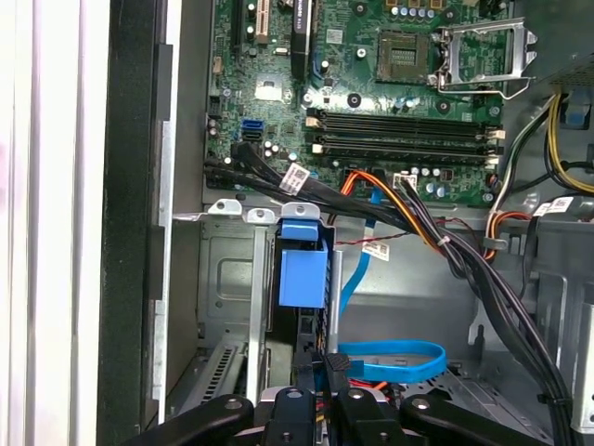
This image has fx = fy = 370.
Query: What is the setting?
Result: Inside an open desktop computer case
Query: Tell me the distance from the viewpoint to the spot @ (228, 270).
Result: approx. 32.3 cm
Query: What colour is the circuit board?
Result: The circuit board is green.
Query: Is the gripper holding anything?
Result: It's hard to tell, as its tips are down by the drive bay and no held object is clearly visible.
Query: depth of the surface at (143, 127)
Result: approx. 15.0 cm
